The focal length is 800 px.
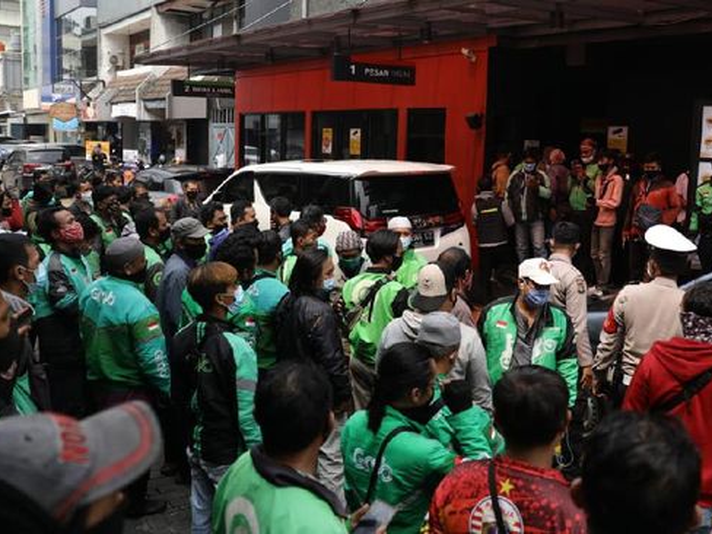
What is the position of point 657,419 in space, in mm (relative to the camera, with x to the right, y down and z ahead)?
(738, 374, 1913)

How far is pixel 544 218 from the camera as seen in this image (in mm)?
12070

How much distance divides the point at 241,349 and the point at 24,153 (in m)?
28.1

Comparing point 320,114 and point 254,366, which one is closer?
point 254,366

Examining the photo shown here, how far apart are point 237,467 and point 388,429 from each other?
63 cm

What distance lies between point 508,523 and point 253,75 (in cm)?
1924

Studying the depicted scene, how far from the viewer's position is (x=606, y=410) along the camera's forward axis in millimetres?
5671

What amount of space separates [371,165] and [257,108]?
35.7ft

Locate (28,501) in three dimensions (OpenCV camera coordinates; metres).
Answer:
(-0.57, 0.41, 1.42)

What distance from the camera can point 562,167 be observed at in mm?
12001

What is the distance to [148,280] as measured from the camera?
20.3 ft

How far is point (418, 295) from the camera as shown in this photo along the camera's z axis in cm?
427

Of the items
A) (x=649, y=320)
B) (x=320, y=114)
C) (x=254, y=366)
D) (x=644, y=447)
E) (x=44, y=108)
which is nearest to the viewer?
(x=644, y=447)

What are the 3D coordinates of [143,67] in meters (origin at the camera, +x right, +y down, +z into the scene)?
(-9.15, -8.61, 34.96)

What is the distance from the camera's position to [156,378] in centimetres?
466

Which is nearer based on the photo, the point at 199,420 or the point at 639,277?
the point at 199,420

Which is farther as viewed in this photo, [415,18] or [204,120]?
[204,120]

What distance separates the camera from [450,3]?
35.6ft

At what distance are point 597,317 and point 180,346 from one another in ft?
11.3

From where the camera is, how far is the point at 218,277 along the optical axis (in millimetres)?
4034

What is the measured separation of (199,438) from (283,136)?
16166 millimetres

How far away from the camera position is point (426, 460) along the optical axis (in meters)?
2.79

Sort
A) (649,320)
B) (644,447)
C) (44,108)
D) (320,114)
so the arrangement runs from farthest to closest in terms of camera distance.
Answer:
(44,108) > (320,114) > (649,320) > (644,447)
